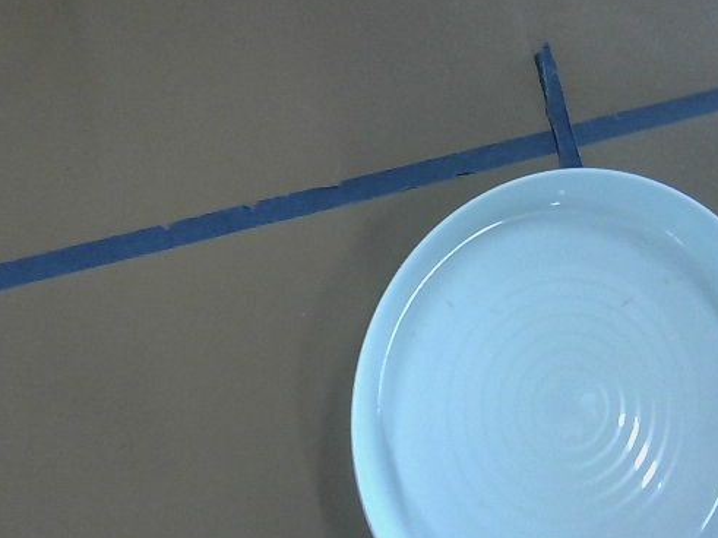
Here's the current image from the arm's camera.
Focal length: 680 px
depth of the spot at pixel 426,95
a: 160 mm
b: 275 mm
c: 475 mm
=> b: 275 mm
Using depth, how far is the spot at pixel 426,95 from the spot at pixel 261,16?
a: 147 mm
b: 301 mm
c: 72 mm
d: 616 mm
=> c: 72 mm
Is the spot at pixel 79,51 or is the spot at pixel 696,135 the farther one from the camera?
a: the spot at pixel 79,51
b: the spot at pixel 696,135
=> b: the spot at pixel 696,135
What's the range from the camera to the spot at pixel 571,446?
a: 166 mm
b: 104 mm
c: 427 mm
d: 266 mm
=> d: 266 mm
